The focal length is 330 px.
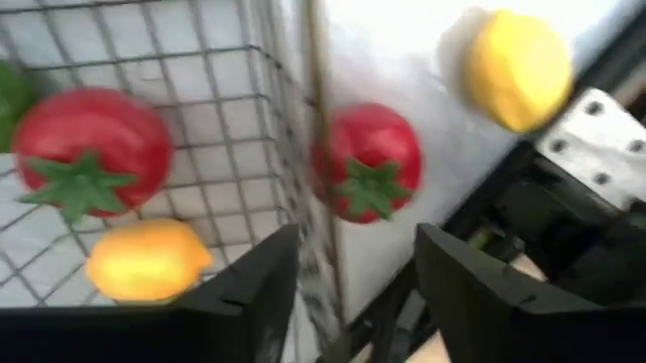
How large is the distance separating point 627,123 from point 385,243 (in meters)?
0.187

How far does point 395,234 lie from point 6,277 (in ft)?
1.010

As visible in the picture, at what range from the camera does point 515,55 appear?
17.2 cm

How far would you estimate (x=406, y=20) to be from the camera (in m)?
0.194

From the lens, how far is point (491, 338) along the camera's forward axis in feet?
0.213

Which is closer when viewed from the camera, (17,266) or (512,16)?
(512,16)

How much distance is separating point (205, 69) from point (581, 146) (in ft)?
0.831

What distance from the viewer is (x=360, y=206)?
7.36 inches

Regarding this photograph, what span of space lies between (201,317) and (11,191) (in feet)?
0.868

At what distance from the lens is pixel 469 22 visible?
198 millimetres

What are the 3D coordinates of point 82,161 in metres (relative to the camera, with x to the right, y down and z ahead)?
(-0.119, -0.010, 0.157)

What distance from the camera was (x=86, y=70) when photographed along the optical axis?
0.615ft

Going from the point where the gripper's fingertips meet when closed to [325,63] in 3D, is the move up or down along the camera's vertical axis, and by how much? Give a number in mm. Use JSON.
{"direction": "up", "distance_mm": 92}

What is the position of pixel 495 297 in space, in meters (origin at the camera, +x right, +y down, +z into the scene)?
(0.033, 0.022, 0.063)

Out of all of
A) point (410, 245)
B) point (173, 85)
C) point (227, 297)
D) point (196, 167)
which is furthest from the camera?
point (410, 245)

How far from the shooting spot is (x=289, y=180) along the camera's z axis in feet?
0.780

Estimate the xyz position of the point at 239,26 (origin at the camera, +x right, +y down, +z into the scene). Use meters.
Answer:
(-0.050, -0.090, 0.186)

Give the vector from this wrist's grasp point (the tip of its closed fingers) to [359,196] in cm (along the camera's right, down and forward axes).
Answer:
(0.8, -1.1, 7.5)

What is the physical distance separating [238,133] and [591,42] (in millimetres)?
238

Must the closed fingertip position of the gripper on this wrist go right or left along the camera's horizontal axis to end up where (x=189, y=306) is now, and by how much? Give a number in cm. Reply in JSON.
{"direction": "left", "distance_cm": 3.5}

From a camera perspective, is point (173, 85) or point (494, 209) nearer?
point (173, 85)

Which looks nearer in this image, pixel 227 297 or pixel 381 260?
pixel 227 297

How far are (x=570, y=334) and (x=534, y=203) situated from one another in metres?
0.190

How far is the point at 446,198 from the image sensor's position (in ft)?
0.851

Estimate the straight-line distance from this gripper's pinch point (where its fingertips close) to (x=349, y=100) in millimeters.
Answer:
127

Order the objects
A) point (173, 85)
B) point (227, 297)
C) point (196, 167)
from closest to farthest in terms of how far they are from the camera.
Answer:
point (227, 297) < point (173, 85) < point (196, 167)

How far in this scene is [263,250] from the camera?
8.4cm
